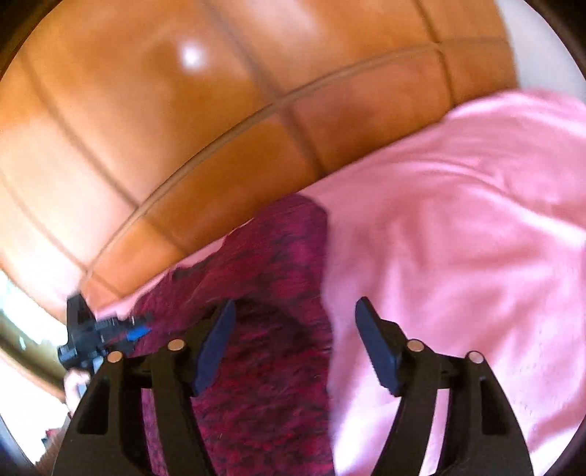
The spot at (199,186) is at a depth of 0.397 meters.
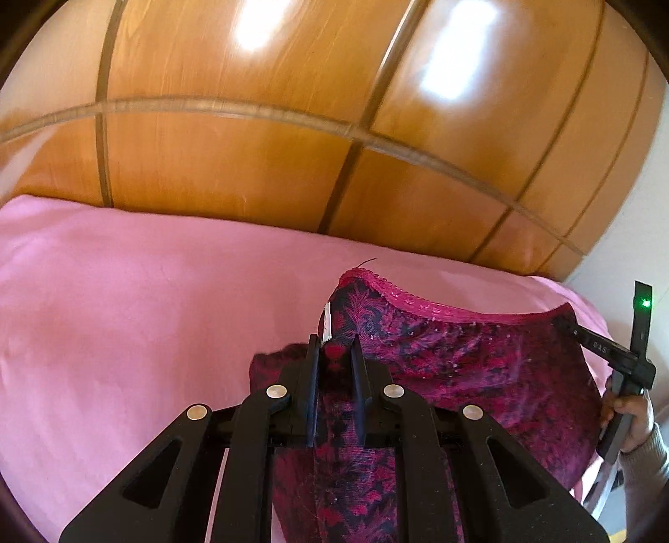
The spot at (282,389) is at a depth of 0.076 meters.
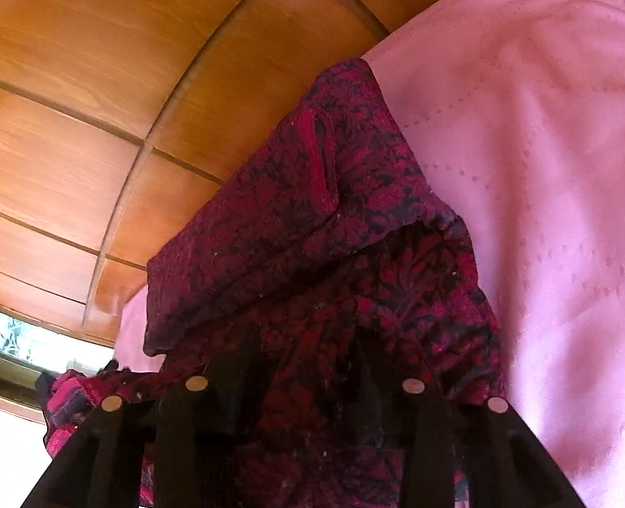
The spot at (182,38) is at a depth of 0.314 meters.
